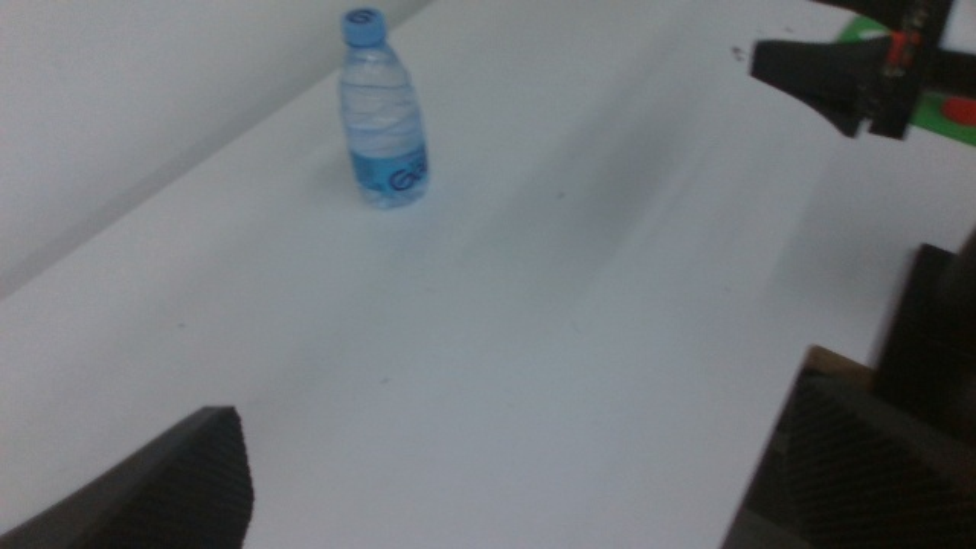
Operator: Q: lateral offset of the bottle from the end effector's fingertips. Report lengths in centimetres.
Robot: 8.3 centimeters left.
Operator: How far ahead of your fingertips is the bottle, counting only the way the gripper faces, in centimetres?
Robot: 43.8 centimeters.
